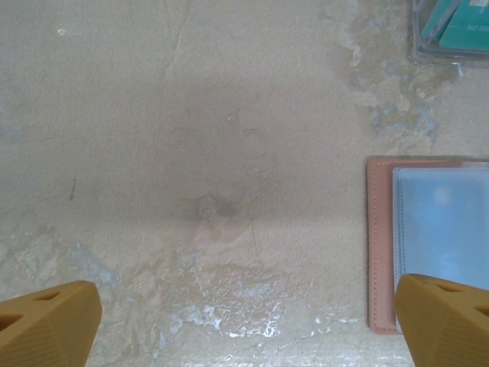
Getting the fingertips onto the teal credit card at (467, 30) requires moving 5.2 in to the right, 3.0 in up and 5.0 in forward.
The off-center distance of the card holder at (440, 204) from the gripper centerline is 4.6 in to the right.
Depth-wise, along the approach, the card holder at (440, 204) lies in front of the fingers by 3.3 in.
